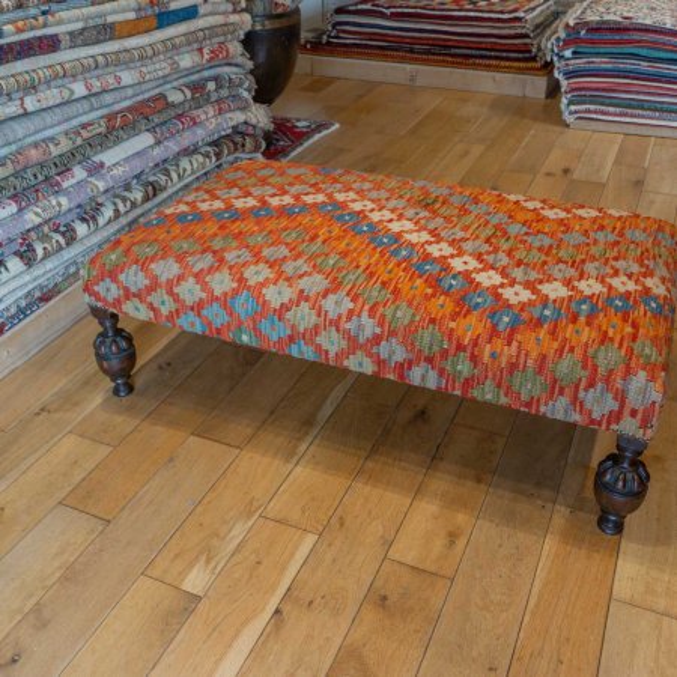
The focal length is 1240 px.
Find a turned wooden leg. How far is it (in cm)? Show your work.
Position in the image: (620, 483)
Opposite edges: (608, 533), (632, 438)
Apparent size = √((632 - 608)² + (533 - 438)²) = 98 px
Actual size ≈ 18.4 cm
Depth = focal length × actual size / apparent size = 1240 × 18.4 / 98 = 232.8 cm
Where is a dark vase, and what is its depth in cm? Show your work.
Position in the image: (273, 51)
Opposite edges: (265, 103), (279, 14)
Apparent size = √((279 - 265)² + (103 - 14)²) = 90 px
Actual size ≈ 28.1 cm
Depth = focal length × actual size / apparent size = 1240 × 28.1 / 90 = 387.2 cm
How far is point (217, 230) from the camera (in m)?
2.60
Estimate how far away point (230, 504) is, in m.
2.48
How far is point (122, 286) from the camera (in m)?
2.54
